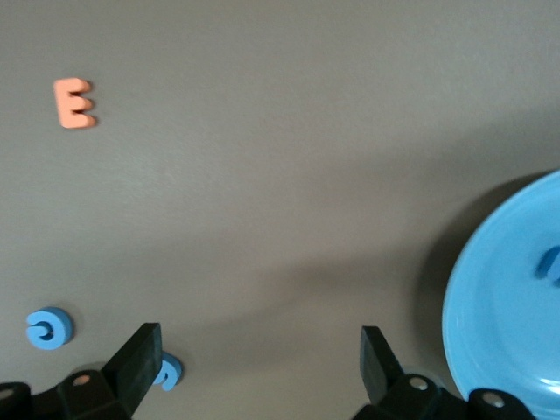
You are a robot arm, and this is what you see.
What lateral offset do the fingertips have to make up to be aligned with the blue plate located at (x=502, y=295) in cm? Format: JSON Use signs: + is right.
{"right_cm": 15.7}
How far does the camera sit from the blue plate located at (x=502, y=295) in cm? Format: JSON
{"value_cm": 22.4}
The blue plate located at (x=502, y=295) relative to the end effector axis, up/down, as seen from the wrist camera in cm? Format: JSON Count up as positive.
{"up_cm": 0.3}
